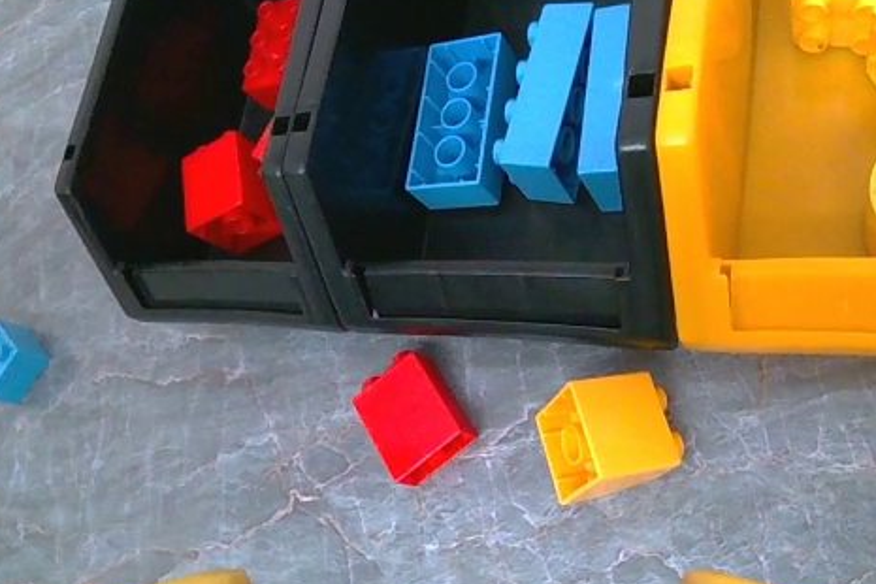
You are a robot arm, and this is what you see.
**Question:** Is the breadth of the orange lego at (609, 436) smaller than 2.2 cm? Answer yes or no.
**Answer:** no

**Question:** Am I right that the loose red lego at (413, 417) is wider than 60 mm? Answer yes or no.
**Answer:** no

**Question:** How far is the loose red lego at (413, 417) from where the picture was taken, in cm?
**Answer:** 27 cm

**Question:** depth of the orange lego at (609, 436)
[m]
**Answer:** 0.22 m

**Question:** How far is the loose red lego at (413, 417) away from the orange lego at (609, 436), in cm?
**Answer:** 8 cm

